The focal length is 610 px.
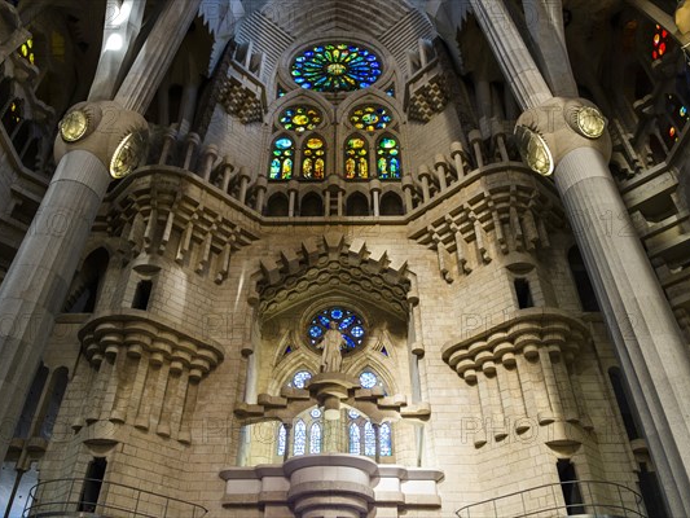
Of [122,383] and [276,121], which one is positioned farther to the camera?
[276,121]

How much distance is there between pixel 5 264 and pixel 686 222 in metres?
14.8

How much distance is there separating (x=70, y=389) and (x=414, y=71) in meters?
13.6

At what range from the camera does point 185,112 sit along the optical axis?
55.3 feet

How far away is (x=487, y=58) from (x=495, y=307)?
8121 mm

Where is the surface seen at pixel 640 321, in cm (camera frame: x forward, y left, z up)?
(798, -381, -81)

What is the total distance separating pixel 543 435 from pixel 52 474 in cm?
868

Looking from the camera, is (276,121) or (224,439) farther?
(276,121)

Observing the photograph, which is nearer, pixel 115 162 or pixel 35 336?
pixel 35 336

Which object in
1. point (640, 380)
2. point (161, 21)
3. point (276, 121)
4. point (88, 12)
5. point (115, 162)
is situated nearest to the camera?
point (640, 380)

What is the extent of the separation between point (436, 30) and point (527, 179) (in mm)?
7933

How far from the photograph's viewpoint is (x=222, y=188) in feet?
49.7

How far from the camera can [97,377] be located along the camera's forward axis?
455 inches

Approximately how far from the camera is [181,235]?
13.8 meters

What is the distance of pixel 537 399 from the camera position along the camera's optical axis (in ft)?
36.2

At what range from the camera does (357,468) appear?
34.8 feet

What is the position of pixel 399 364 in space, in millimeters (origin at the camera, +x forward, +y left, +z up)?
(15221, -1349, -2625)

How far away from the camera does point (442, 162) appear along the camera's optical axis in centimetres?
1533

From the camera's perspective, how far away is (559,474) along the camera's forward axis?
10784 mm

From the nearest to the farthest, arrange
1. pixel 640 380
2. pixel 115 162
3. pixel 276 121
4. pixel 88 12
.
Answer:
pixel 640 380
pixel 115 162
pixel 88 12
pixel 276 121

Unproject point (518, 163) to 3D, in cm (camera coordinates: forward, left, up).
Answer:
(1387, -391, 215)

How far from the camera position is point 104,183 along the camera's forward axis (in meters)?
10.4

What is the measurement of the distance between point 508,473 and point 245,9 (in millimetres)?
17019
